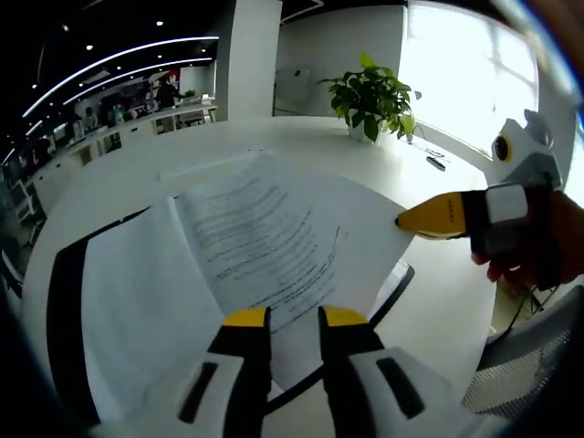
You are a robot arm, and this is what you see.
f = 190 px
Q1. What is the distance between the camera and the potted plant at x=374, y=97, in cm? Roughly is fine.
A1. About 54 cm

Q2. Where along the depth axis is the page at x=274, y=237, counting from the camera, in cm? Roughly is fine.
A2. About 21 cm

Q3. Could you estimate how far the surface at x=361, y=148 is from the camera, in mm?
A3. About 614 mm

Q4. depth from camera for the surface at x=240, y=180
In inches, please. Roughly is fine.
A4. About 12 in

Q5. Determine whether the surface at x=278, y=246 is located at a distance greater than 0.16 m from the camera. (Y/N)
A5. Y

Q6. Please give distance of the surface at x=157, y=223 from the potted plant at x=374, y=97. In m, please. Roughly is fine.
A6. About 0.73 m

